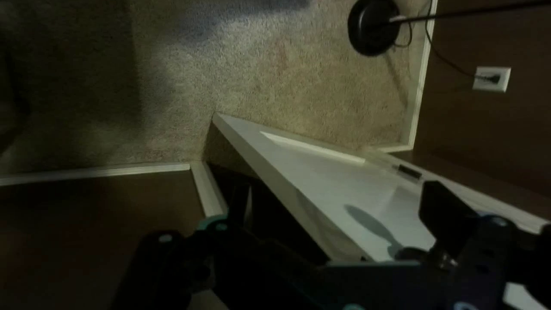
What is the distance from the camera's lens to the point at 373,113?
1.277 metres

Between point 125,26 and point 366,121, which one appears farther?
point 366,121

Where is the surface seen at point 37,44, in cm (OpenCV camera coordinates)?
(-65.8, -30.9, 86.6)

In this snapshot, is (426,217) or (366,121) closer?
(426,217)

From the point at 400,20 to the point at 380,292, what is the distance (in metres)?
1.159

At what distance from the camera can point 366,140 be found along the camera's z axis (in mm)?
1303

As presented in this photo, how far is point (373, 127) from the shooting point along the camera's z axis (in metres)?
1.297

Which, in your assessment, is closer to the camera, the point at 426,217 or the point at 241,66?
the point at 426,217

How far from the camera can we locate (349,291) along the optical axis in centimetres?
7.8

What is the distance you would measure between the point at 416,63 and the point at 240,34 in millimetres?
707

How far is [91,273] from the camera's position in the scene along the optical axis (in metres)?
0.555

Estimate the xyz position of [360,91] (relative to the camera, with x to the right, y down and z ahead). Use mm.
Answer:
(322, -256, 1227)

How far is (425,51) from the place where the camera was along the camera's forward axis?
1225 mm

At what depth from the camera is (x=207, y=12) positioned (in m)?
0.977

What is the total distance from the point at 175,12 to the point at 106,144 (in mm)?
463

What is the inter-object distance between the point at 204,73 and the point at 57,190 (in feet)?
1.785

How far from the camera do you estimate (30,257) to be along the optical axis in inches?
23.44

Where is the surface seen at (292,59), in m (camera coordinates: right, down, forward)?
(0.052, -0.342, 1.107)

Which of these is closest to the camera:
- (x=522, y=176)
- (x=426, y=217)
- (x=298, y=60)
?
(x=426, y=217)

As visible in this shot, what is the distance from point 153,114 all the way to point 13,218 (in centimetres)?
44.9

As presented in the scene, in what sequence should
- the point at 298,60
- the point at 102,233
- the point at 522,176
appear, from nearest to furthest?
the point at 102,233 → the point at 522,176 → the point at 298,60

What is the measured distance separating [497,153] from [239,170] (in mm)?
823

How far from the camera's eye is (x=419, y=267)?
9.5cm
